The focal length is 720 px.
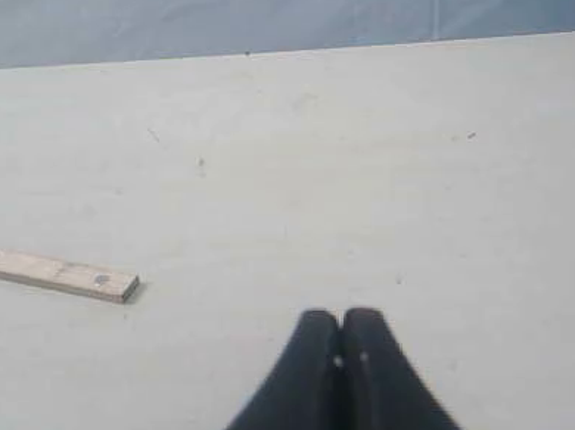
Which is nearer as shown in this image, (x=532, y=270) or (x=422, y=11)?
(x=532, y=270)

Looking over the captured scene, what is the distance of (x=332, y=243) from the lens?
1.462ft

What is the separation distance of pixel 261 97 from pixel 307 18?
22.6cm

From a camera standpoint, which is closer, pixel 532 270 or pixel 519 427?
pixel 519 427

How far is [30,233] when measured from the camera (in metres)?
0.48

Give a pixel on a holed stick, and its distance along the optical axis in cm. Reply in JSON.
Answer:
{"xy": [50, 276], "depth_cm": 44.0}

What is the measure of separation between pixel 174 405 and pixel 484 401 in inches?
5.77

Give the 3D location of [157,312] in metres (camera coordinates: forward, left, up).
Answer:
(0.411, 0.071, -0.053)

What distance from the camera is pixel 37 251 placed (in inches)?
18.30

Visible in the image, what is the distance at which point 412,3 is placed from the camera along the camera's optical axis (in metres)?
0.78

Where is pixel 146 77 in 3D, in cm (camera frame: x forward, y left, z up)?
(65.1, 12.4, 12.3)

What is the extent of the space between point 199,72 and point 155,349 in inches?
12.97

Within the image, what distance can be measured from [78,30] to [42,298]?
0.46 meters

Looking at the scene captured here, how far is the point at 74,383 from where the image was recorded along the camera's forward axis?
376 mm

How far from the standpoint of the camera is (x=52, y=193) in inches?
20.22

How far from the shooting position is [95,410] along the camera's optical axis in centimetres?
36.1

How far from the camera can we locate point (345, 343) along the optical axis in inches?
4.06

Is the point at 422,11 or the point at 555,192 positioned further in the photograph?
the point at 422,11
